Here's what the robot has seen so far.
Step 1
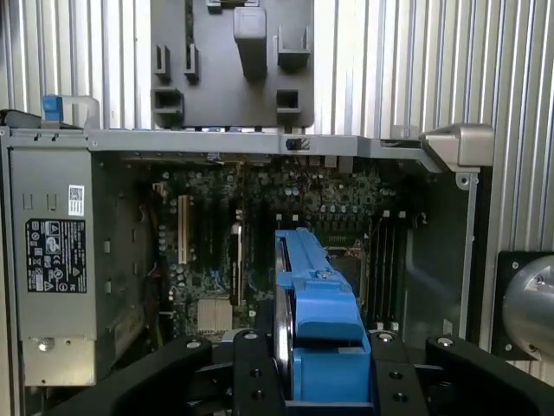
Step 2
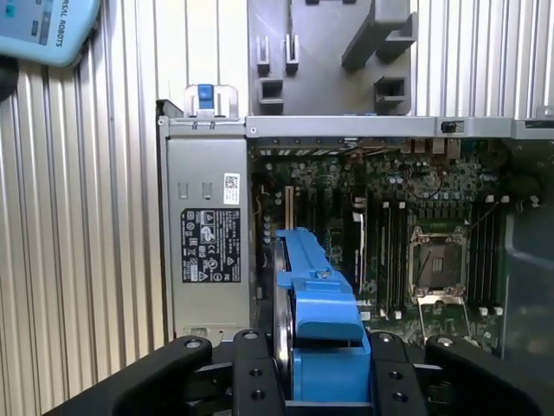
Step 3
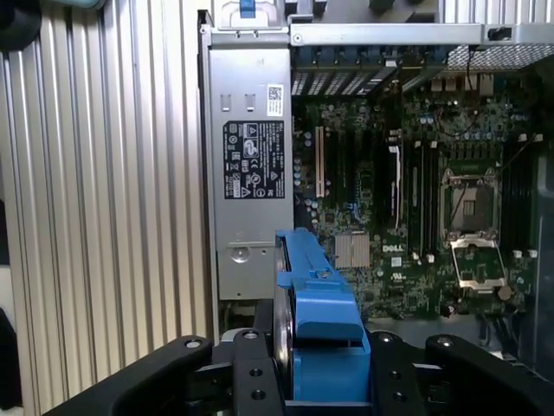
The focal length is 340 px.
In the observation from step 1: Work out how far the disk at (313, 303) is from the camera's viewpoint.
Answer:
10.9 cm
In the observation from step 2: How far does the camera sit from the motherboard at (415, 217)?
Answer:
43.8 cm
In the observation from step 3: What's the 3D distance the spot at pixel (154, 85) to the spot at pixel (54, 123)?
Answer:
13.7 cm
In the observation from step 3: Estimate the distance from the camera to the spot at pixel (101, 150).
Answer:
43.9 cm
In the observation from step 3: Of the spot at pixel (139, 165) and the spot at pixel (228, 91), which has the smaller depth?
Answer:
The spot at pixel (228, 91)
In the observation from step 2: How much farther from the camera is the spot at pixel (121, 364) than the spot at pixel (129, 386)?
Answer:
38.3 cm
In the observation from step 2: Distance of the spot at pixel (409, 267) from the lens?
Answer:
44.3 cm
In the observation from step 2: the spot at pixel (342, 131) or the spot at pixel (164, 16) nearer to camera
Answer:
The spot at pixel (342, 131)
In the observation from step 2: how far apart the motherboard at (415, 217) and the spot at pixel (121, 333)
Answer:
42.2 cm
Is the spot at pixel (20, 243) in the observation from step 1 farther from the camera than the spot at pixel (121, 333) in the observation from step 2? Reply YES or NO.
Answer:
NO
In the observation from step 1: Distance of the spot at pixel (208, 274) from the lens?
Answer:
44.0 cm
